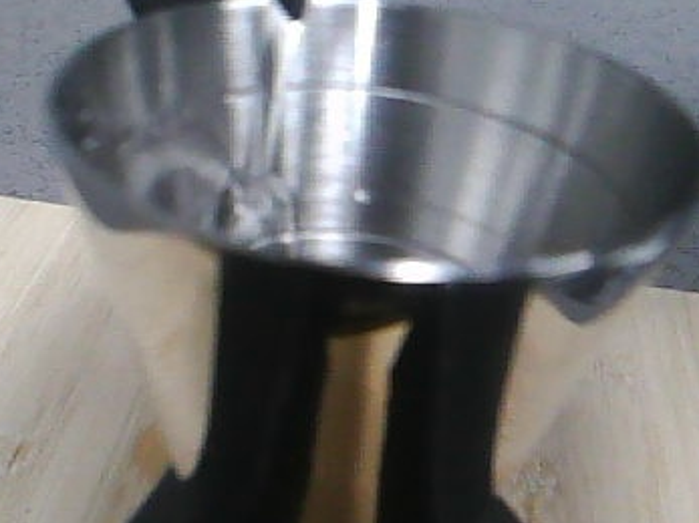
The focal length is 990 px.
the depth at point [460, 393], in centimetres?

6.3

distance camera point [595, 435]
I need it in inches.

9.7

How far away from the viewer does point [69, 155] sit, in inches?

2.6

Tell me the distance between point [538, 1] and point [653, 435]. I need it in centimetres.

35.4

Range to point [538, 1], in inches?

21.6

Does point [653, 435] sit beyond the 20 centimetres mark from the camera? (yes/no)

yes

